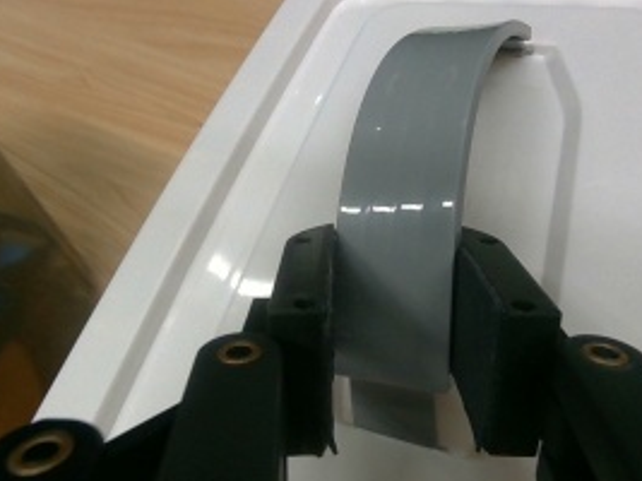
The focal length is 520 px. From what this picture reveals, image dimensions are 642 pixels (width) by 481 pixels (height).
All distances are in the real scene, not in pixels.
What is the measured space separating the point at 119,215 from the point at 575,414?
0.268 metres

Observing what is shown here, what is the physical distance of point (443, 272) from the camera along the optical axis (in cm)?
9.7

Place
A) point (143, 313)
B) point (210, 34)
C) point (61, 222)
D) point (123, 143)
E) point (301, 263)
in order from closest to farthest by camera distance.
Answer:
point (301, 263) < point (143, 313) < point (61, 222) < point (123, 143) < point (210, 34)

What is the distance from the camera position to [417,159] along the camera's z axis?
0.366ft

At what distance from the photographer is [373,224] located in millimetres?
110

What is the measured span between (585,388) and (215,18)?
36.5 centimetres

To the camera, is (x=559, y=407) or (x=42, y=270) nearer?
(x=559, y=407)

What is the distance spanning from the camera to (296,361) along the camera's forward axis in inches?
3.01

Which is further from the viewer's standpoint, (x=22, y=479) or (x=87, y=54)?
(x=87, y=54)

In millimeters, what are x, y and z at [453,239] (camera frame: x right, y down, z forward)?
(25, 0, 98)

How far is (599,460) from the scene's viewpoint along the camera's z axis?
5.6 centimetres

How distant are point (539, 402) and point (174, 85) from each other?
31.4cm

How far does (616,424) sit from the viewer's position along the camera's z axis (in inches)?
2.21

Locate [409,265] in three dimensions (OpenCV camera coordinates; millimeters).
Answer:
(17, 5, 102)

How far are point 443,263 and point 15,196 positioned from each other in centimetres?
18.3

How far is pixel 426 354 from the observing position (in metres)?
0.099

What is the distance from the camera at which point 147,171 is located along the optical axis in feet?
0.990

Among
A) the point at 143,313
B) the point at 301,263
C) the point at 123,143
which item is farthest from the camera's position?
the point at 123,143

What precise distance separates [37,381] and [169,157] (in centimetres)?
14.0

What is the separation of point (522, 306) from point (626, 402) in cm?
1.9

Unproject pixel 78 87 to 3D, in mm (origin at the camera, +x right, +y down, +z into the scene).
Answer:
(-157, -99, 344)

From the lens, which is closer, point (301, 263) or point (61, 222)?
point (301, 263)

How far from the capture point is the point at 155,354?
17.8cm
